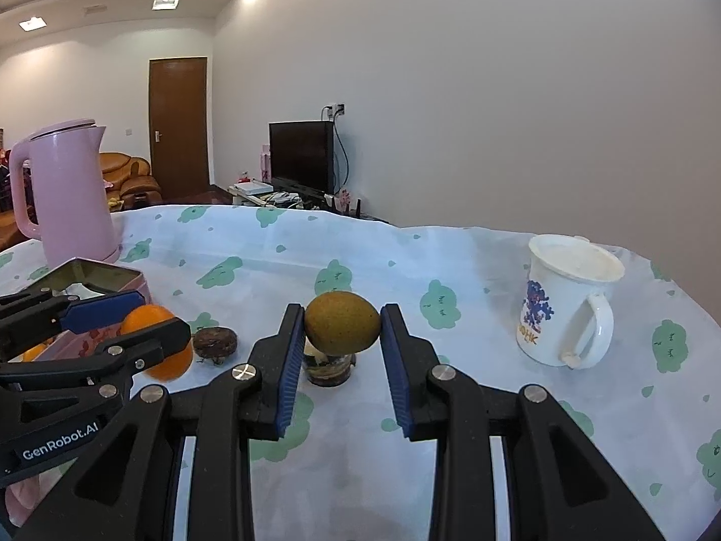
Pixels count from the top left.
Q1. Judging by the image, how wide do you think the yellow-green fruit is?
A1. 0.028 metres.

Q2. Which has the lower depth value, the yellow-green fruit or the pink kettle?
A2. The yellow-green fruit.

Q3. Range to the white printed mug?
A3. 0.197 metres.

